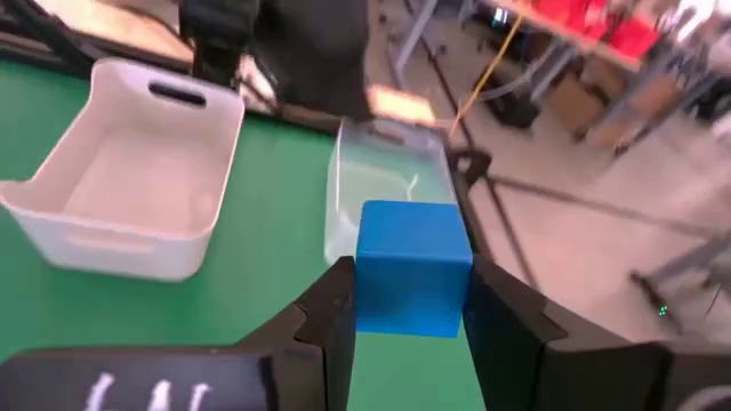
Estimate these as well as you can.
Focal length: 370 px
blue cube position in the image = (412, 268)
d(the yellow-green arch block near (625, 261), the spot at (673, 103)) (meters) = Yellow-green arch block not found
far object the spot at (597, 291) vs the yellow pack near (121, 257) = No yellow pack in this image
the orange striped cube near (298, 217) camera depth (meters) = No orange striped cube visible
